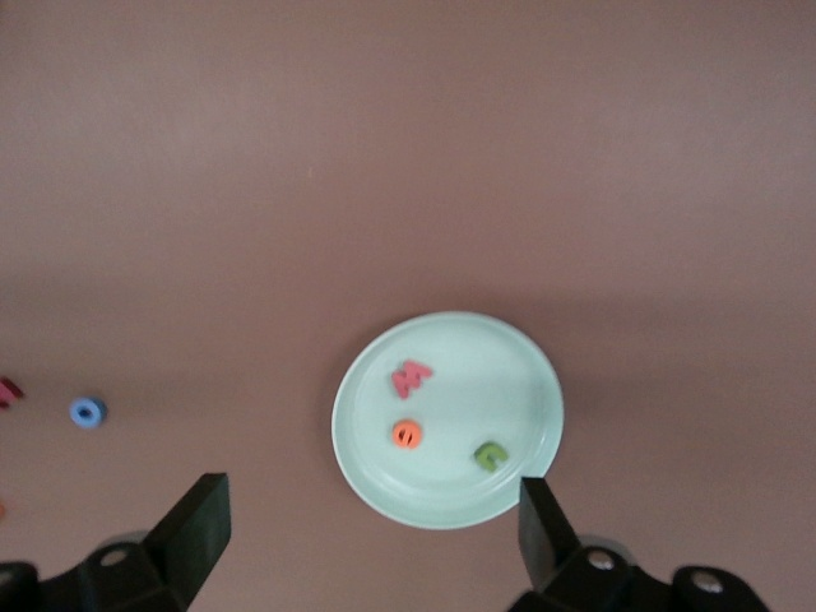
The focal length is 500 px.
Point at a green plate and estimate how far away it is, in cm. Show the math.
Pixel: (491, 392)
Edges: (333, 420), (562, 420)
Size in pixels = 562 - 333 = 229 px
Real size ≈ 19.7 cm
Distance = focal length × real size / size in pixels = 500 × 19.7 / 229 = 43.0 cm
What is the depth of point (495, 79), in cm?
38.8
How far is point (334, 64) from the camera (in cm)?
38.0
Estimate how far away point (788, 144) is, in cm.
41.2
